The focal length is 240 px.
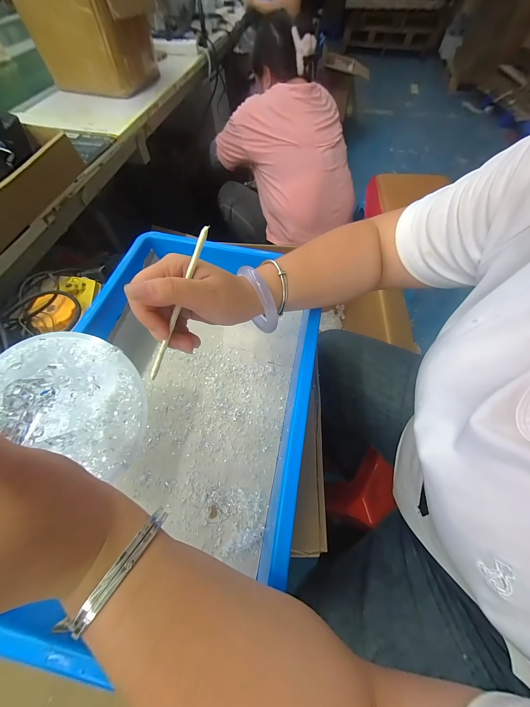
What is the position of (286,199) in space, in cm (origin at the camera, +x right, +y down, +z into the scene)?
(7.8, -55.5, 85.4)

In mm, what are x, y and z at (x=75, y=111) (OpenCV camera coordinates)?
(-458, -583, 570)

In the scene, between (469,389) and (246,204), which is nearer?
(469,389)

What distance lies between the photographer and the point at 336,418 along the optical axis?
500 mm

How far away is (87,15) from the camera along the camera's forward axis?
500 millimetres

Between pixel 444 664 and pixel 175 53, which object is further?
pixel 175 53

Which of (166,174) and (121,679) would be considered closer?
(121,679)

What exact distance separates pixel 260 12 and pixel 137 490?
70.53 inches

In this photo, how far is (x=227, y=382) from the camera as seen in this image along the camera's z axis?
0.337m

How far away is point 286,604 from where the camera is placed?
0.497 feet

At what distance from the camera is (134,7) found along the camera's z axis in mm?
520

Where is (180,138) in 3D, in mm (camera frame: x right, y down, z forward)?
(-406, -1035, 1140)

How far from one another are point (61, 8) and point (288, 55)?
606 millimetres

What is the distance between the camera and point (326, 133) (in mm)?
822

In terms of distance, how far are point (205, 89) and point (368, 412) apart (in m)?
1.425

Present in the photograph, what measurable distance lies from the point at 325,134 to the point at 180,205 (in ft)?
2.991

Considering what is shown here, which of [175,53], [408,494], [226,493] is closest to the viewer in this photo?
[226,493]

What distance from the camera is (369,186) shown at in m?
0.918

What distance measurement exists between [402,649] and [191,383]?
423mm

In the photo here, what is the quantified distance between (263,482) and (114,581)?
0.186 meters

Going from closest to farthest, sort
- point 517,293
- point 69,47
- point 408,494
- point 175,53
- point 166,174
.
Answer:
point 517,293, point 408,494, point 69,47, point 175,53, point 166,174

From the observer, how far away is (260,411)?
0.318 m

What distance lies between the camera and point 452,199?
0.703 feet
